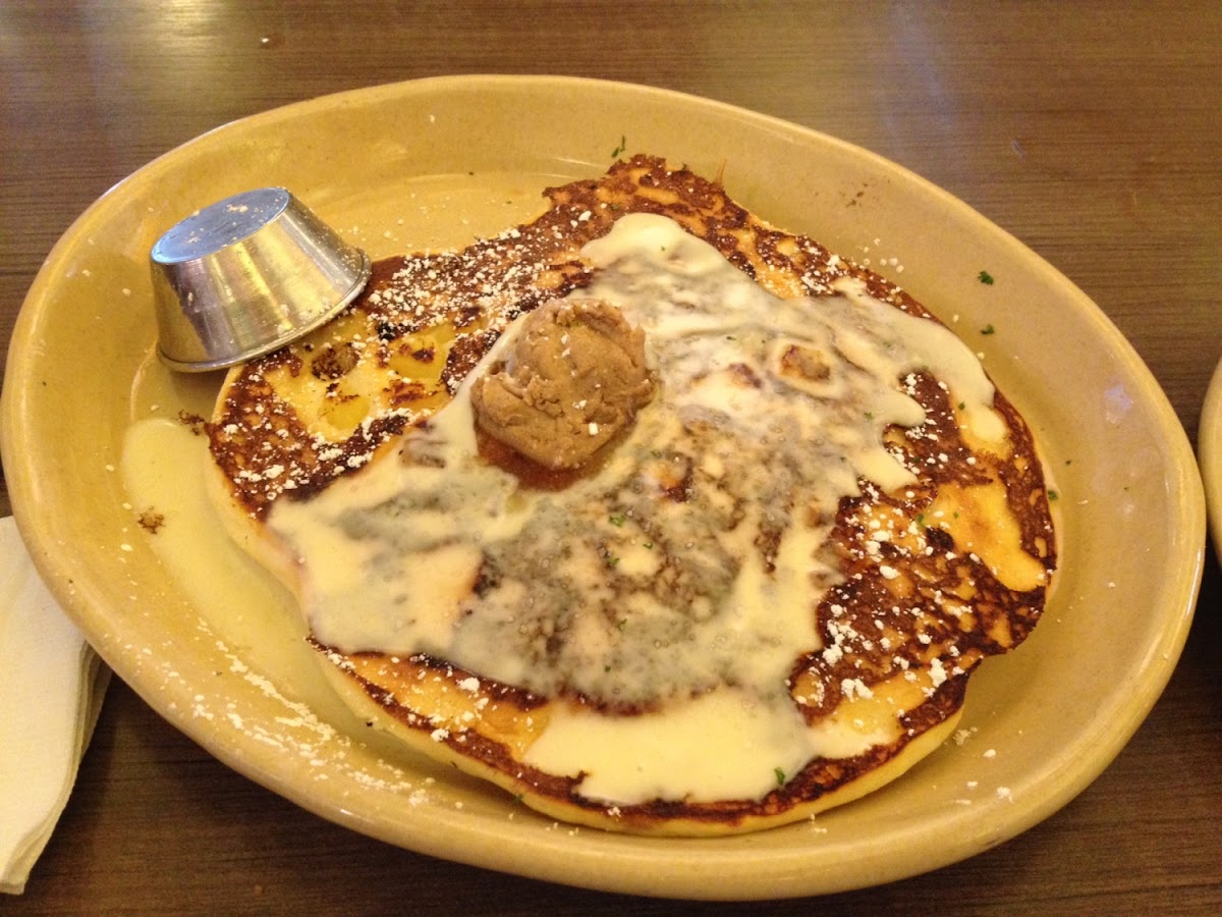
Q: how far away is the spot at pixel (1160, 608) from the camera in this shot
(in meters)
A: approx. 0.269m
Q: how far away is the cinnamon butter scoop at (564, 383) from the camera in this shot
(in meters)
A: approx. 0.286m
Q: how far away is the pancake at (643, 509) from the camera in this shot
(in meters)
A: approx. 0.280m
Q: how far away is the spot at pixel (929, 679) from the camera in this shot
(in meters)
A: approx. 0.265m
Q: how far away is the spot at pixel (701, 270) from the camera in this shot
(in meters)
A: approx. 0.341m
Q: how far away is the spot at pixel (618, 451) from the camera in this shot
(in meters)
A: approx. 0.292m
